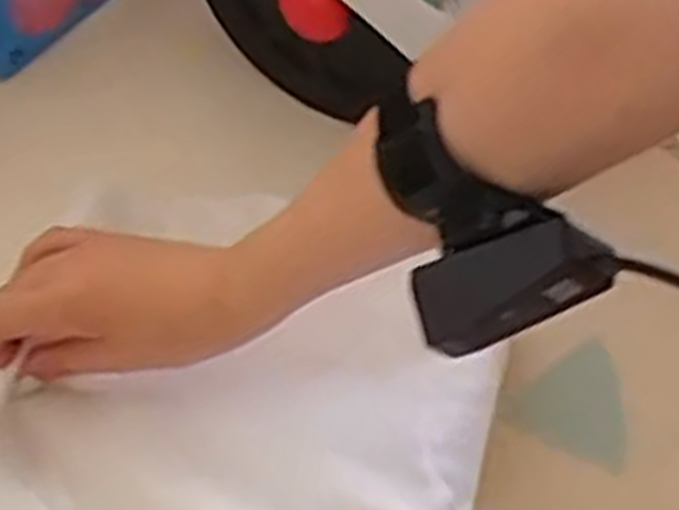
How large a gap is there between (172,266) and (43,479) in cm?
11.1

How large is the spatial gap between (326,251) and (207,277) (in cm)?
5.5

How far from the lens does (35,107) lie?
0.768 metres

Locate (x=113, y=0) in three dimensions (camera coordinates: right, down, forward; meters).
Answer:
(-0.160, -0.181, 0.811)

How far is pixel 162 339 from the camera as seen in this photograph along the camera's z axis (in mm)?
517

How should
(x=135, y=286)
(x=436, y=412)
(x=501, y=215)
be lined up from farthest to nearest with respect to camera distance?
(x=436, y=412)
(x=135, y=286)
(x=501, y=215)

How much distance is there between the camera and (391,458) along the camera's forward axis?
56.6cm

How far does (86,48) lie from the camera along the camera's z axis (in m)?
0.796

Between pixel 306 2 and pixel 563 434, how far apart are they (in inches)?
10.92

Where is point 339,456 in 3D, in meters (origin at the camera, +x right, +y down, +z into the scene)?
(0.000, 0.096, 0.562)

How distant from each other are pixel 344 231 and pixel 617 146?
129 millimetres

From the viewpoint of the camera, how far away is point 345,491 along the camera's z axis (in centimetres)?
55.4

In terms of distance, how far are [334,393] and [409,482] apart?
5.7 cm

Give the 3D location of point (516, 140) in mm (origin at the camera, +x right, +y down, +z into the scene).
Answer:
(60, -39, 397)

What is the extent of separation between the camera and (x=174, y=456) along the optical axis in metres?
0.545

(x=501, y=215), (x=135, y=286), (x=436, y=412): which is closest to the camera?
(x=501, y=215)

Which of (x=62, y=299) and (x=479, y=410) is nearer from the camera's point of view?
(x=62, y=299)

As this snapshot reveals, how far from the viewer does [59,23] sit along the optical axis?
2.556ft

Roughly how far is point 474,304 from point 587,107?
0.270ft

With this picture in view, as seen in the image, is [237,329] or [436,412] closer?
[237,329]

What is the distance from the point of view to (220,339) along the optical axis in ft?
1.708

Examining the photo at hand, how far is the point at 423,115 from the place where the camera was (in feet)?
1.360
